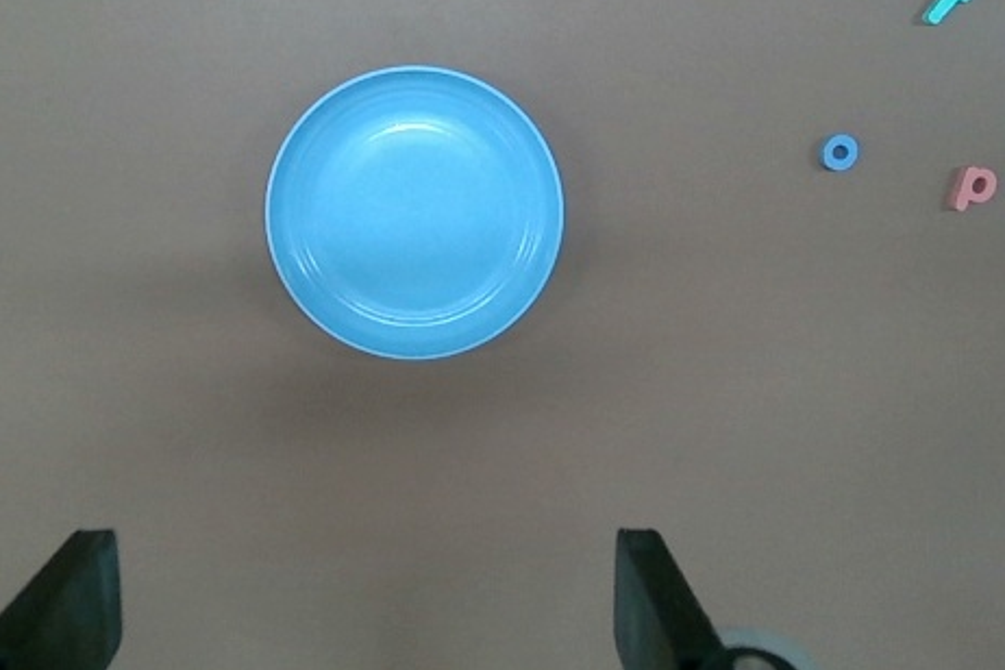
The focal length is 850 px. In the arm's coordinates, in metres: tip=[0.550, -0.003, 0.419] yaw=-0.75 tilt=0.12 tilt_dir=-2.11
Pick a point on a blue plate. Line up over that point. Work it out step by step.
Blue plate: at (416, 212)
Where the gripper would land: (391, 195)
Gap right in the image ≈ 0.017 m
Gap up in the image ≈ -0.011 m
Image right, in the arm's axes = (cos(yaw), sin(yaw)) = (cos(-0.75), sin(-0.75)) = (0.732, -0.682)
Image up, in the arm's axes = (-sin(yaw), cos(yaw)) = (0.682, 0.732)
Move = gap right × image right + gap up × image up = 0.017 × (0.732, -0.682) + (-0.011) × (0.682, 0.732) = (0.005, -0.020) m
Target = tip + move = (0.550, -0.003) + (0.005, -0.020) = (0.555, -0.023) m
Length of the move = √(0.005² + (-0.020)²) = 0.021 m
Lined up before the move (within 0.02 m)? 0.021 ≥ 0.02, so no
